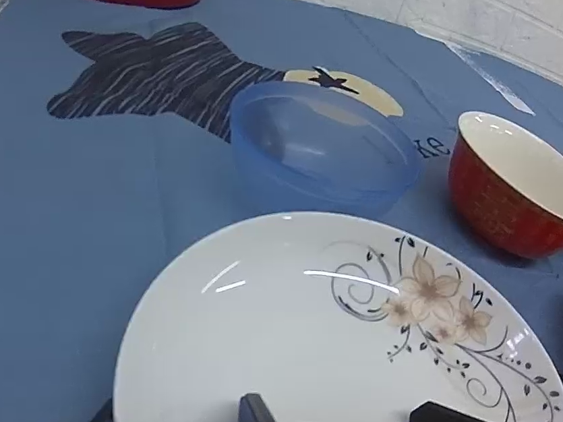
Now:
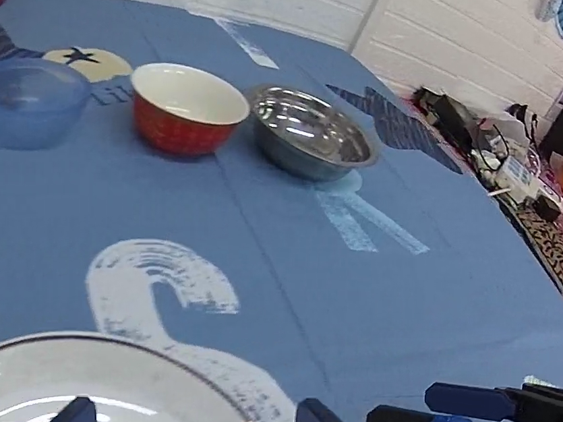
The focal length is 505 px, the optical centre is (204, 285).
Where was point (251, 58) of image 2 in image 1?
[506, 100]
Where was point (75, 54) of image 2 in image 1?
[322, 78]
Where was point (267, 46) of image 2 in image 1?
[510, 83]
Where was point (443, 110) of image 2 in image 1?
out of view
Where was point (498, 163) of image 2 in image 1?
out of view
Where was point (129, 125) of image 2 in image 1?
[436, 200]
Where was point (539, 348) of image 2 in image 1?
out of view
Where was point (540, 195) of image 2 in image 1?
out of view
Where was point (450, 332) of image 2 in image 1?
out of view
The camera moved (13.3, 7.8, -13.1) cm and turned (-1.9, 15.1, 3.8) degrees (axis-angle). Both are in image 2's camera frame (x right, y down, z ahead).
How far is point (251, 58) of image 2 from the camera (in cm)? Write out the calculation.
In image 1: (506, 100)
Lens distortion: too large to triangulate
Estimated depth ≈ 68.8 cm
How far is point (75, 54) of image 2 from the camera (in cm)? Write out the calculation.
In image 1: (322, 78)
Lens distortion: too large to triangulate
Estimated depth ≈ 53.2 cm
